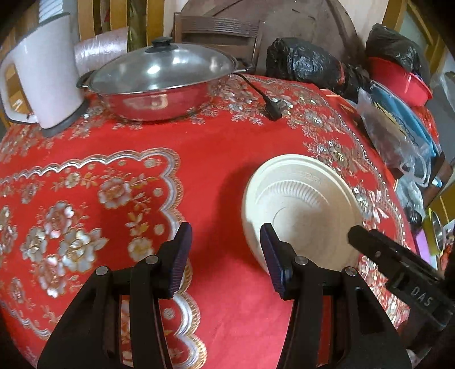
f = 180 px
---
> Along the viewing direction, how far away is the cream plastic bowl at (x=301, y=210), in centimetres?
20.7 cm
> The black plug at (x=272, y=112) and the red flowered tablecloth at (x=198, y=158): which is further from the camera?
the black plug
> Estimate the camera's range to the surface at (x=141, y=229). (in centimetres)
16.9 cm
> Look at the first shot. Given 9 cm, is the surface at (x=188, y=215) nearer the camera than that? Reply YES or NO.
NO
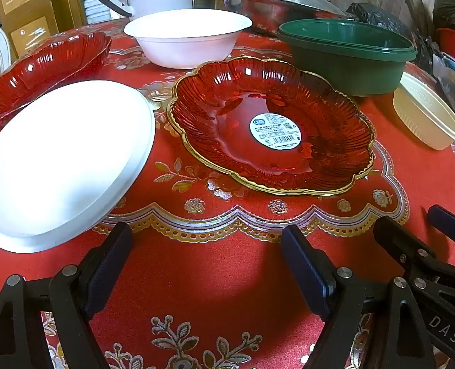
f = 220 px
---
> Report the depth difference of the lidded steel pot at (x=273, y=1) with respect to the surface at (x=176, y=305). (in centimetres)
13.8 cm
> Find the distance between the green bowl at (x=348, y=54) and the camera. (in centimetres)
14.7 cm
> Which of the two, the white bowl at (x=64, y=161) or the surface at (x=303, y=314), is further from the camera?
the white bowl at (x=64, y=161)
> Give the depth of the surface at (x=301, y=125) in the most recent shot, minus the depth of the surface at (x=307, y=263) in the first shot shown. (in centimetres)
11.1 cm
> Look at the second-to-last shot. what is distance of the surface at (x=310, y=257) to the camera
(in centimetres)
17.6 cm
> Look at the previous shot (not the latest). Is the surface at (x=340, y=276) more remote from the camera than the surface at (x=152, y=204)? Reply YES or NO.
NO
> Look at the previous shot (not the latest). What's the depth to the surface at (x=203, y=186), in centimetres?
20.8 cm
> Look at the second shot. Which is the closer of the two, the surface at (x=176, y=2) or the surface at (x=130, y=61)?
the surface at (x=130, y=61)
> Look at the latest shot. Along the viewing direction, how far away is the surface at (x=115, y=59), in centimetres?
24.4 cm
